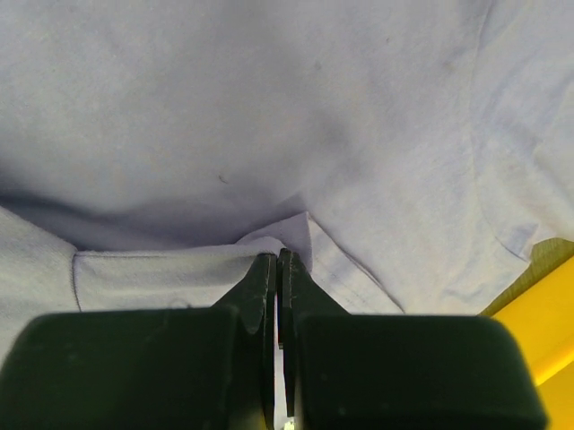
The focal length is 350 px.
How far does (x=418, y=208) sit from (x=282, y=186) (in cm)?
9.1

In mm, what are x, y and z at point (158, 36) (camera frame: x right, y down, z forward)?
(-45, -61, 120)

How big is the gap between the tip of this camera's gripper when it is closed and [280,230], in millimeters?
23

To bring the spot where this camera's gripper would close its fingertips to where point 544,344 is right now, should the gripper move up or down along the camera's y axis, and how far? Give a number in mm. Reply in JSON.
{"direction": "down", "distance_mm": 82}

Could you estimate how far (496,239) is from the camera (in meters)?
0.254

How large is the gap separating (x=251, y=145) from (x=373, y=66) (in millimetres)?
64

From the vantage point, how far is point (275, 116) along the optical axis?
5.87 inches

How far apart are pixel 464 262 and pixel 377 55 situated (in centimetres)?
17.1

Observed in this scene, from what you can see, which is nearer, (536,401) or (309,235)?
(536,401)

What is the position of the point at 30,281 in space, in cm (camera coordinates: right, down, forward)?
(-10.5, 2.7, 14.1)

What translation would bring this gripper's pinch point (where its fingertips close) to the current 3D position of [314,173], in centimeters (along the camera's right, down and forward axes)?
(1.5, -3.8, 2.1)

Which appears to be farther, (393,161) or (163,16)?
(393,161)

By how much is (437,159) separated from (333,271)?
0.086 m

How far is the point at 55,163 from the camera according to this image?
0.128 meters

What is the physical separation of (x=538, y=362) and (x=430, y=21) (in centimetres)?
25.7

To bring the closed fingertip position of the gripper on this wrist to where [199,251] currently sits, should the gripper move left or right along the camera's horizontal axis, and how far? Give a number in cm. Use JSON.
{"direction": "left", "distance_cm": 3.6}

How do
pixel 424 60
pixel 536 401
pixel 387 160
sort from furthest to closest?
pixel 387 160 → pixel 424 60 → pixel 536 401

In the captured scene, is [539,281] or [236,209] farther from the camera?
[539,281]

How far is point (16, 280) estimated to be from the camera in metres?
0.139

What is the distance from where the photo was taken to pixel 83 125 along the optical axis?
0.125m

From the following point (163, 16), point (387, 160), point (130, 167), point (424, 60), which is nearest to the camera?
point (163, 16)

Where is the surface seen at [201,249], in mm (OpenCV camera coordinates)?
(-38, 15, 154)

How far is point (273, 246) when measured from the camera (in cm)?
16.1

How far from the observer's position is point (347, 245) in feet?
0.666

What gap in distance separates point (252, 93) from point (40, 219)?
0.318ft

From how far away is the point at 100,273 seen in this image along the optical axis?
0.148 m

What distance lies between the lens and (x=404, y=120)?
0.174 metres
